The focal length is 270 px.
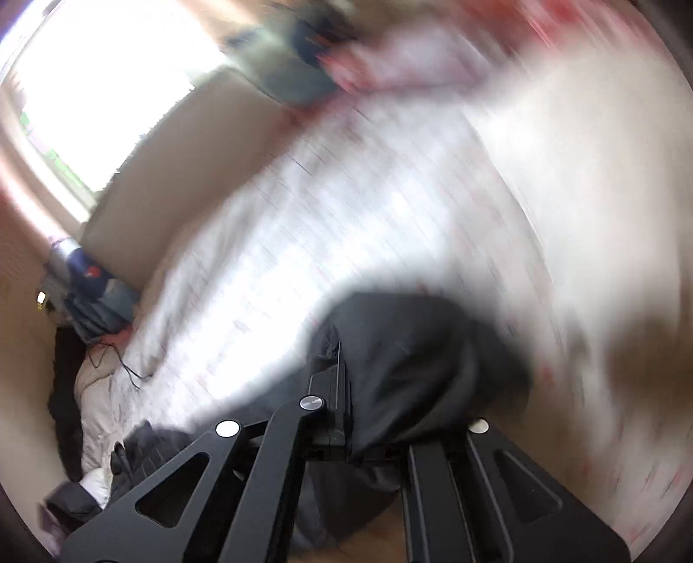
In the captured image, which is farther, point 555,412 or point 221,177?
point 221,177

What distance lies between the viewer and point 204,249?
58.2 centimetres

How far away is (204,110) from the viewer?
0.667m

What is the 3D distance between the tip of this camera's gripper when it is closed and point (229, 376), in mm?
240

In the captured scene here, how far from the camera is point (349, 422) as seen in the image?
73mm

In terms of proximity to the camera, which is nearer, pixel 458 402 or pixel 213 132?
pixel 458 402

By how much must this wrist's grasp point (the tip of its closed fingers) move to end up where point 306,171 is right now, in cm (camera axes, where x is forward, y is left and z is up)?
(33.9, 7.7, 24.5)

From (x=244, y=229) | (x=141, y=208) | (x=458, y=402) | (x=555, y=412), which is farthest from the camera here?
(x=141, y=208)

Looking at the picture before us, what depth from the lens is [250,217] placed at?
532mm

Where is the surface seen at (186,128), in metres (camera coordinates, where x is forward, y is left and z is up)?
(0.668, 0.538, 0.516)

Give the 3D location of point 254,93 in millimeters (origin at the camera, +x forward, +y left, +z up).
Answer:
(710, 317, 645)

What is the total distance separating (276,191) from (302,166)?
72 millimetres

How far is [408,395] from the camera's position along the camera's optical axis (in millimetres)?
71

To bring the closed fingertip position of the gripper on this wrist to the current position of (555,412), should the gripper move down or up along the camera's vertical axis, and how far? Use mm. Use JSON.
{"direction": "down", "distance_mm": 37}

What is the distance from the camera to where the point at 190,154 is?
2.358 ft

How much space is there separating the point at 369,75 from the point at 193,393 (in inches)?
24.81

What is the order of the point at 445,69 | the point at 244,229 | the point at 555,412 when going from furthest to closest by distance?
the point at 244,229 → the point at 445,69 → the point at 555,412

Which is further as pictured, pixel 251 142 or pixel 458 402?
pixel 251 142

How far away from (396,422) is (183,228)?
96.8 cm

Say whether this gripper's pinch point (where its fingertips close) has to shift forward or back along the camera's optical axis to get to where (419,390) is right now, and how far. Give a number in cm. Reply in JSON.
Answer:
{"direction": "back", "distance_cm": 5.8}

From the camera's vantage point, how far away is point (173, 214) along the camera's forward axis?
2.546ft

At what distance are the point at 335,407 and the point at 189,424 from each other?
369 mm

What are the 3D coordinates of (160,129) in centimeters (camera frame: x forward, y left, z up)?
(62.3, 62.6, 51.2)

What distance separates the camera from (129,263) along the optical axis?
75.1 cm

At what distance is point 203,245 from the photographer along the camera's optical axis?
0.594m

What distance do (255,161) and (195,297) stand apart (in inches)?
21.21

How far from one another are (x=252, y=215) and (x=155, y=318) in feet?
1.357
